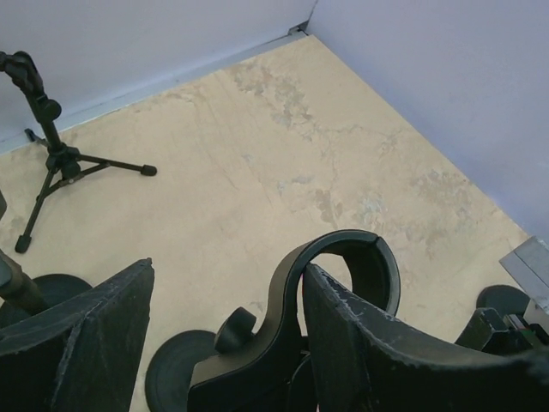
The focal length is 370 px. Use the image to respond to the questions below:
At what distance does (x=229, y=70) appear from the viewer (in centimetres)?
66.8

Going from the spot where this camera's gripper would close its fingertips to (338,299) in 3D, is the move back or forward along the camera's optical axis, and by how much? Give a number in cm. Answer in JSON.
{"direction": "back", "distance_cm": 4.3}

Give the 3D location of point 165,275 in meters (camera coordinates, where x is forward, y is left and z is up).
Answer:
(0.455, 0.138, -0.087)

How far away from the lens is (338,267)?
52.2cm

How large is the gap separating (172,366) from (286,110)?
17.92 inches

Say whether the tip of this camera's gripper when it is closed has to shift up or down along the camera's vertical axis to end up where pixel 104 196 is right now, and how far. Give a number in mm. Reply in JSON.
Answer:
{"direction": "up", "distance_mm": 39}

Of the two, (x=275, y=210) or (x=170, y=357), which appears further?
(x=275, y=210)

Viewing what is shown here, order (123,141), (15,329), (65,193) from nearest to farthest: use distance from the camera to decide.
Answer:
(15,329) < (65,193) < (123,141)

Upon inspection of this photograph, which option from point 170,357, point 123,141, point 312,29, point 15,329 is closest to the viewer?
point 15,329

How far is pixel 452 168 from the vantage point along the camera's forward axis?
70.5cm

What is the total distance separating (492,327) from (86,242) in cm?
42.7

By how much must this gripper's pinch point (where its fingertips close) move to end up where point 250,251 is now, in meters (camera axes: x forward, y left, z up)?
(0.358, 0.014, -0.037)

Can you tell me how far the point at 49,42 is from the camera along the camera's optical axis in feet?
1.42

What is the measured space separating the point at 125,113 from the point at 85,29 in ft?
0.43

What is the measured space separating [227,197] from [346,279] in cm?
20.3

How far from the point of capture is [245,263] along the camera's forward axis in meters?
0.49

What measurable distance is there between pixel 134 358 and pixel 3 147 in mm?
497

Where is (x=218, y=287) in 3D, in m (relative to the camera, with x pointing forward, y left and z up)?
(0.467, 0.072, -0.105)

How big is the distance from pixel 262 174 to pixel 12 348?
1.704 ft

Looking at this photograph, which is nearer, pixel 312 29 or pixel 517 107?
pixel 517 107

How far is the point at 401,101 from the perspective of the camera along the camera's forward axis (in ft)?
2.46

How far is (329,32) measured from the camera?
79.4 centimetres

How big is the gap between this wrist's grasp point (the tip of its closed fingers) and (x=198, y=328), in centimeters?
32.1

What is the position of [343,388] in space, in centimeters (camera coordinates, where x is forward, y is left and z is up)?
(9.0, -1.7, -4.4)

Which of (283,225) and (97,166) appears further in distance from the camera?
(283,225)

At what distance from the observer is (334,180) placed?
609mm

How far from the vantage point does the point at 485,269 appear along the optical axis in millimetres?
608
